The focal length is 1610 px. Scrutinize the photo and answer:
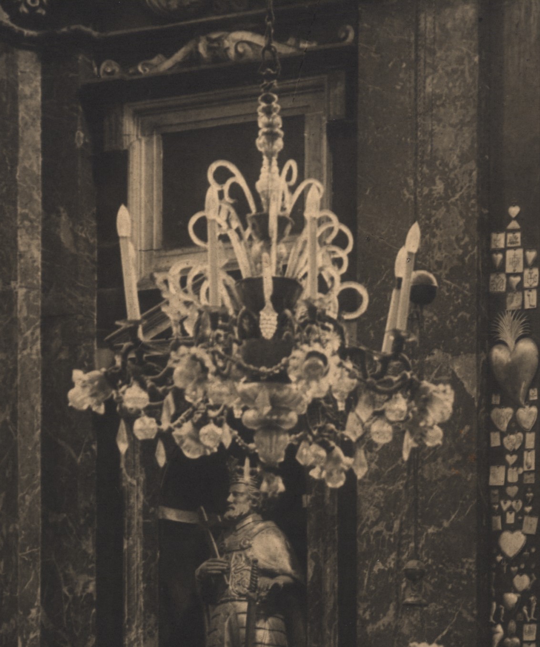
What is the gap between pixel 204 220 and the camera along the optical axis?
28.5ft

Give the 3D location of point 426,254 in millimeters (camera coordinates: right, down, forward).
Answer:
(765, -338, 7844)

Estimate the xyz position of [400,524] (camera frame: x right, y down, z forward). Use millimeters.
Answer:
(626, 966, 7734)

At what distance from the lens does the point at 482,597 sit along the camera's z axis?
25.0 ft

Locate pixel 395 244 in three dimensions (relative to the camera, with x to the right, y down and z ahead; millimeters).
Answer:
(621, -390, 7945)

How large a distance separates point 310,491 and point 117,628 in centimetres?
127

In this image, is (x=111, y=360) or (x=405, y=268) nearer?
(x=405, y=268)

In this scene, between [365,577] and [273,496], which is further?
[365,577]

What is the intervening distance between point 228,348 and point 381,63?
9.46ft

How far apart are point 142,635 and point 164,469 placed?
860mm

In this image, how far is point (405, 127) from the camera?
7.99m

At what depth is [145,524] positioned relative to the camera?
835cm

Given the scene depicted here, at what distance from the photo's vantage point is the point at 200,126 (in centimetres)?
860

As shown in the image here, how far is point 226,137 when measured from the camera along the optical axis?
8531mm

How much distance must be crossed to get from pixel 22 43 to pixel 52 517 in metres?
2.56

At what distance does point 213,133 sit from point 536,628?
3062 millimetres

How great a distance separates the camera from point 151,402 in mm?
5805

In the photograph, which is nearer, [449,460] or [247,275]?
[247,275]

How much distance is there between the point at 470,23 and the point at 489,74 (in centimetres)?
27

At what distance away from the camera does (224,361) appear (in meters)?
5.61

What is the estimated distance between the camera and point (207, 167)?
8570 mm
